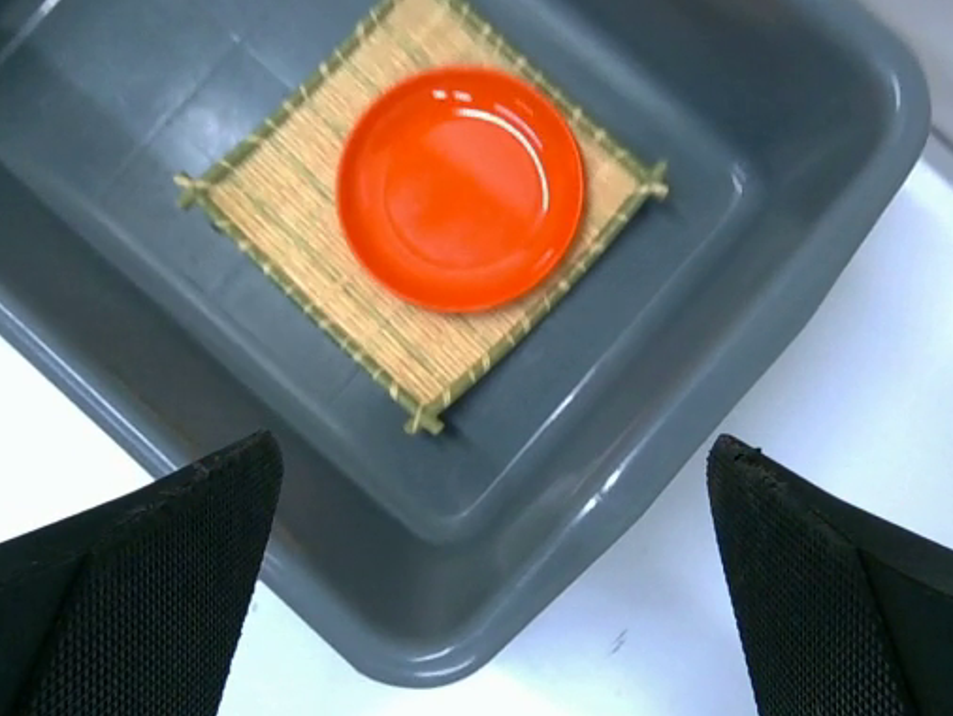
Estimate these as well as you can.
1. How much farther forward along the approach axis is the orange plate located at x=460, y=174 than the fingertips? Round it.
30 cm
2. What side-to-side motion aligns the claw with the orange plate located at x=460, y=174? Round it.
Left 3 cm
